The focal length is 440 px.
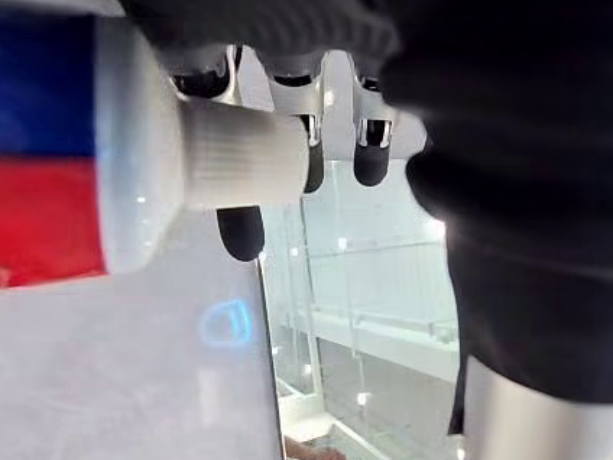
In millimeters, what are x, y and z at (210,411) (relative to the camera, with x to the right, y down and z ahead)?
(-84, 162, 401)

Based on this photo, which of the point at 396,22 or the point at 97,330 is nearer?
the point at 396,22

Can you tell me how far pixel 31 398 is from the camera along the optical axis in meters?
0.354

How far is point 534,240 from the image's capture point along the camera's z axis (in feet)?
0.201

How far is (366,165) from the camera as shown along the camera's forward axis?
0.195 meters

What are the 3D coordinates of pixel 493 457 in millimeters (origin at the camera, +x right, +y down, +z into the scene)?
(38, 46, 84)

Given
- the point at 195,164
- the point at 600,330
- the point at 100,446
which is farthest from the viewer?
the point at 100,446

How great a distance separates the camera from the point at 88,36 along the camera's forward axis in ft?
0.252

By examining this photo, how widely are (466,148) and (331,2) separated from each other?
3.2 cm

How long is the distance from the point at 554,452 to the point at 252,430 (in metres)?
0.383

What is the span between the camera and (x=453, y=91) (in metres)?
0.062

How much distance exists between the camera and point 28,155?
7.7 cm

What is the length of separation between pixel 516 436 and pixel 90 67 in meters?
0.101

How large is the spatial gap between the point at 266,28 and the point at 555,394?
0.083 metres

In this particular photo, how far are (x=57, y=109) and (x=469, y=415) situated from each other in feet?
0.319

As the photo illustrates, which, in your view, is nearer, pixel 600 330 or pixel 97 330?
pixel 600 330

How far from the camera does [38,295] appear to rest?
0.357m

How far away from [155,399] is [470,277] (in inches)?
14.64

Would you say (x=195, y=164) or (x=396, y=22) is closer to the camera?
(x=396, y=22)

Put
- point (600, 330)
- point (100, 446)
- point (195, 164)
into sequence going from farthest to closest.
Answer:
1. point (100, 446)
2. point (195, 164)
3. point (600, 330)

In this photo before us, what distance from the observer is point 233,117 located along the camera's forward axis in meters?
0.099

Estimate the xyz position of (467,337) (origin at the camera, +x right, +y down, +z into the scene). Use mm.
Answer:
(31, 21, 82)

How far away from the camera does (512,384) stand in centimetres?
7.6
